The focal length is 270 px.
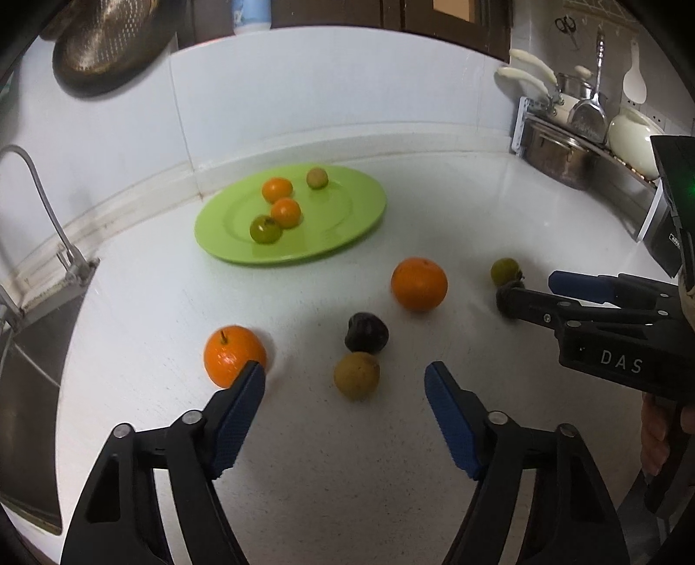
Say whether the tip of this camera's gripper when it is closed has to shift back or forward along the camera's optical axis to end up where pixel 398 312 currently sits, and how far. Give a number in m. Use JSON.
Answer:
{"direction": "forward", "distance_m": 0.063}

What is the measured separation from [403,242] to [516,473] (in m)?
0.23

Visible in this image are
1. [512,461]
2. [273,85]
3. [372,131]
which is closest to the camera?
[512,461]

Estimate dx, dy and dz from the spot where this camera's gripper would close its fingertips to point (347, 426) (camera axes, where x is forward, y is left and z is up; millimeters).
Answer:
(8, -2, -39)

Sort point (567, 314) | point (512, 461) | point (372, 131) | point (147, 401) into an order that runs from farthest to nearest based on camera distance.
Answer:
point (372, 131), point (147, 401), point (567, 314), point (512, 461)

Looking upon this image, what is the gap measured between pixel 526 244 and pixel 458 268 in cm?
11.6

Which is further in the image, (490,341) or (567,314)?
(490,341)

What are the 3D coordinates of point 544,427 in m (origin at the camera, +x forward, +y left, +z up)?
(0.122, -0.131, -0.086)

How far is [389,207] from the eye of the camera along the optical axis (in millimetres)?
300

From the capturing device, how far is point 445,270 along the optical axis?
223 mm

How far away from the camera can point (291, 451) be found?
0.13 metres

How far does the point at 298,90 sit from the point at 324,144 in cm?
10.3

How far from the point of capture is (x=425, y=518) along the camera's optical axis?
9.8 centimetres

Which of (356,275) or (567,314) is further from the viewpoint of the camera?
(356,275)

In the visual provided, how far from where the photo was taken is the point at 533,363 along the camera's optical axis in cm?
15.5

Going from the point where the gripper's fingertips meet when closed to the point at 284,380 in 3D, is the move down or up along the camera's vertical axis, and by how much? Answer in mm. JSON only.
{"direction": "down", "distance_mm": 19}

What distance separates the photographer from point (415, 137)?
1.400 feet

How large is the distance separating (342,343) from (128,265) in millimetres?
287

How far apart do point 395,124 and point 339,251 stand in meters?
0.33

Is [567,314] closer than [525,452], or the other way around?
[525,452]

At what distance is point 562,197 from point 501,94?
0.953 feet

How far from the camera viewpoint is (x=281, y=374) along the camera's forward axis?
16.2 cm

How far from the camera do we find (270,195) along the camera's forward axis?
0.959ft

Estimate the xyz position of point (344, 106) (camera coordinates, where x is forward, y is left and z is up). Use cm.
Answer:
(35.8, 0.0, 30.9)

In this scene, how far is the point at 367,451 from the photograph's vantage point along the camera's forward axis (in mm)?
128

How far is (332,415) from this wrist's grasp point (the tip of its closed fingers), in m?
0.04

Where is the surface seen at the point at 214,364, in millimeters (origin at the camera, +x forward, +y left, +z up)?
(135, 73, -40)
